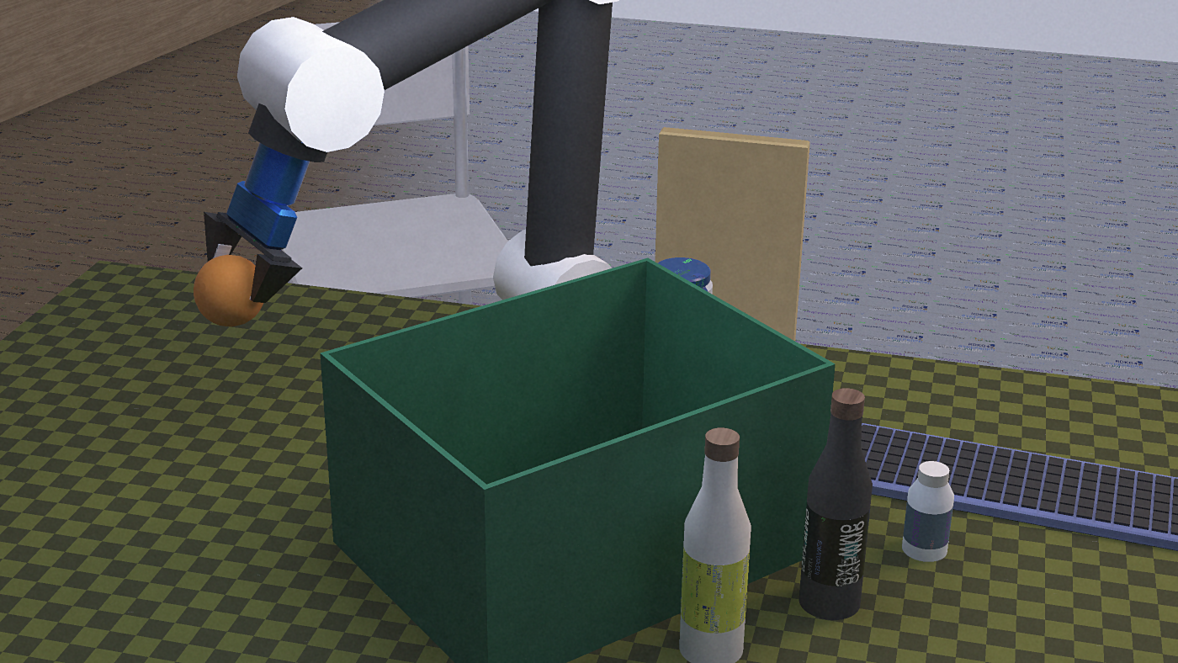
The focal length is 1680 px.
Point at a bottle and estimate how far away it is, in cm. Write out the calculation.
Pixel: (928, 513)
Edges: (922, 560), (935, 461)
Span in pixels = sqrt((935 - 922)^2 + (560 - 461)^2) = 100 px
Physical span ≈ 10.4 cm
Depth = focal length * physical span / span in pixels = 1680 * 10.4 / 100 = 174.7 cm
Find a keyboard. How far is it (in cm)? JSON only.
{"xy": [1030, 486], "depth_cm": 180.6}
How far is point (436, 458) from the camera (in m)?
1.47
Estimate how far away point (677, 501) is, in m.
1.56
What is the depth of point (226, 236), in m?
1.80
